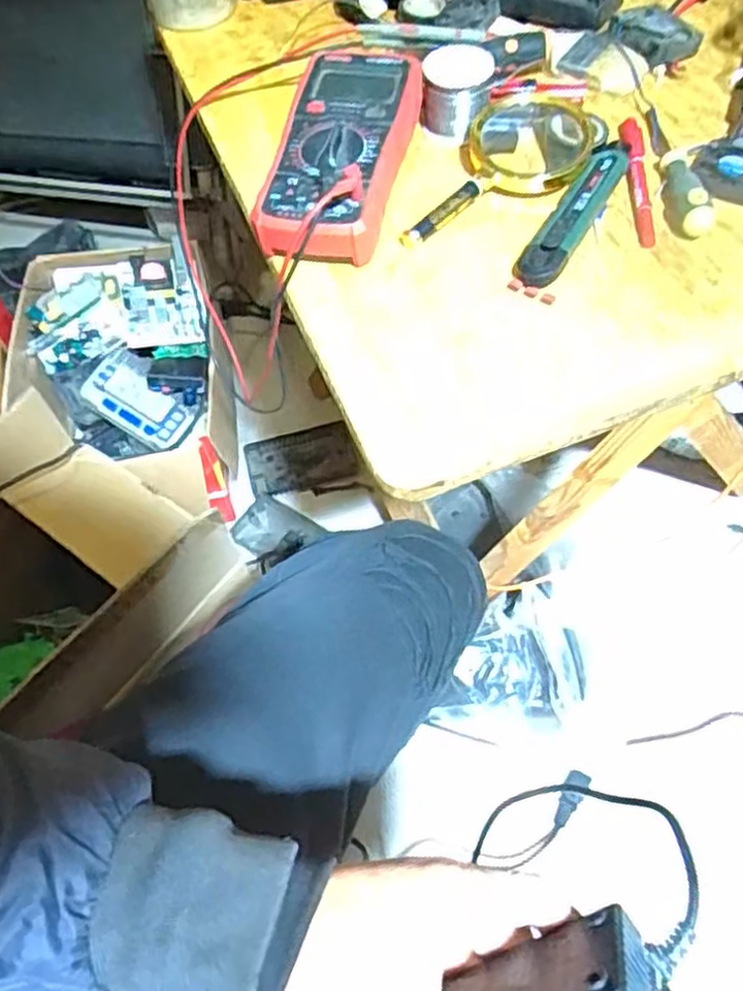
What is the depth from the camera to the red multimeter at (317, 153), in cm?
54.7
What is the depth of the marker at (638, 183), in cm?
55.6
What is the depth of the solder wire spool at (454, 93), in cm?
59.2
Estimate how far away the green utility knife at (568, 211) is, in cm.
53.7
